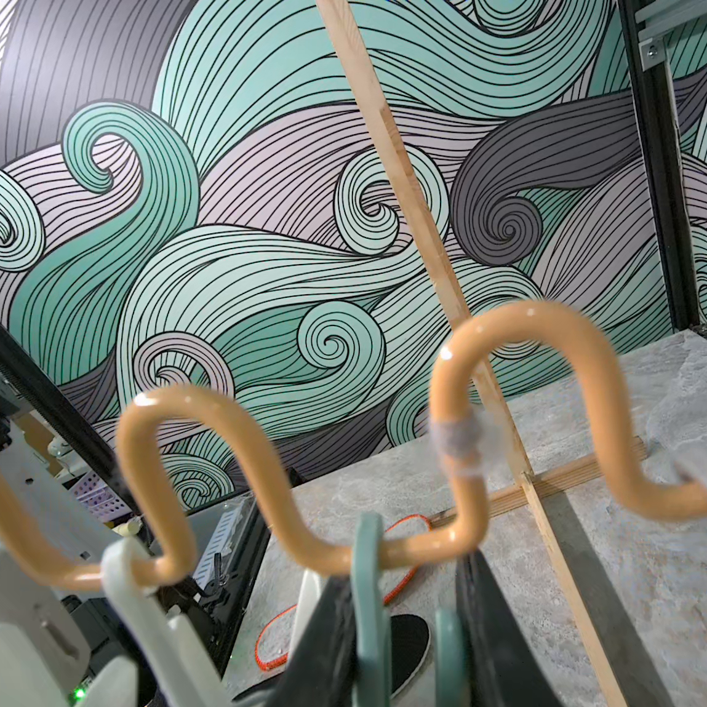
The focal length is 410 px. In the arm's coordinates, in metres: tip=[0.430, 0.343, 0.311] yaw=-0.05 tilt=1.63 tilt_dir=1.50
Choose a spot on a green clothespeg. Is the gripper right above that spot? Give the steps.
Green clothespeg: pixel (371, 576)
Going straight down, the gripper lands at: (407, 601)
Error right in the image ~ 0.003 m
Error up in the image ~ -0.011 m (measured parallel to the ground, though from here the point appears above the landing spot)
Image right, in the arm's axes = (cos(yaw), sin(yaw)) = (cos(-0.05), sin(-0.05)) = (0.999, -0.050)
Image up, in the arm's axes = (-sin(yaw), cos(yaw)) = (0.050, 0.999)
Move = error right * image right + error up * image up = 0.003 * (0.999, -0.050) + (-0.011) * (0.050, 0.999) = (0.002, -0.011) m
New position = tip + move = (0.430, 0.343) + (0.002, -0.011) = (0.432, 0.332) m
Length of the move = sqrt(0.002**2 + (-0.011)**2) = 0.011 m
Lined up (within 0.02 m)? 0.011 < 0.02, so yes
